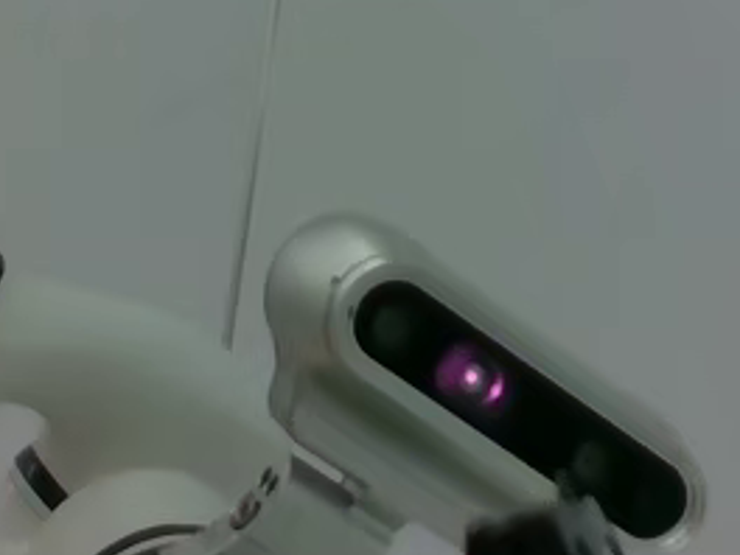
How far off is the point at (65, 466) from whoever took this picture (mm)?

Looks like 419 mm.

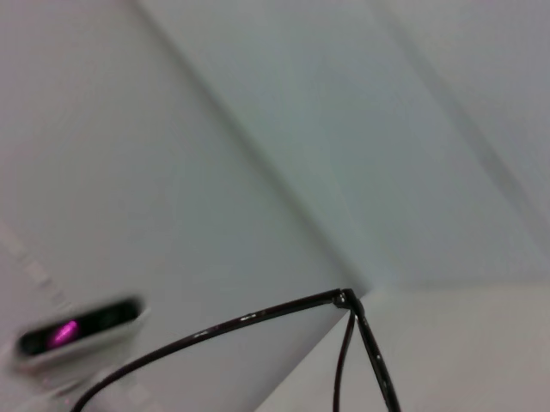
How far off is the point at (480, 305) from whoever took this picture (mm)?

Looks like 655 mm.

